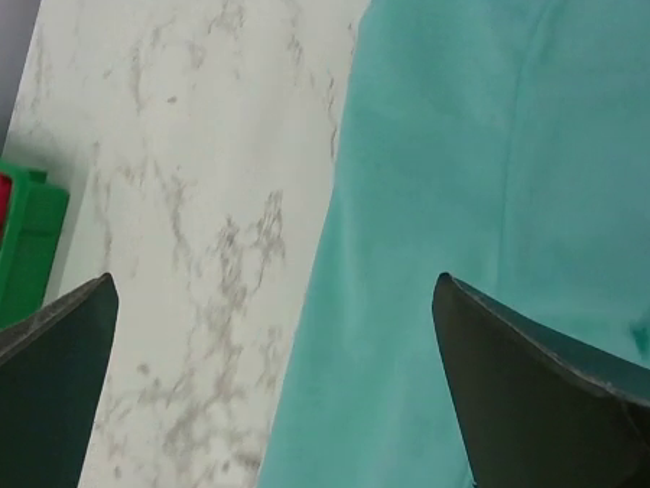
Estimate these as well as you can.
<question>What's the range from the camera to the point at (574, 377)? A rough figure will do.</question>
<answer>87 mm.</answer>
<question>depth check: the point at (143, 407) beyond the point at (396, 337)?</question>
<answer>Yes.</answer>
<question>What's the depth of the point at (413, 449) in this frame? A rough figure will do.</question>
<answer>329 mm.</answer>
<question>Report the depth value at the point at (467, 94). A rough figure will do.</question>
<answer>323 mm.</answer>
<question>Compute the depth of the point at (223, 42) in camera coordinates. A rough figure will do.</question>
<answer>448 mm.</answer>
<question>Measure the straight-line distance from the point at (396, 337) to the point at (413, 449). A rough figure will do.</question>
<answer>63 mm.</answer>
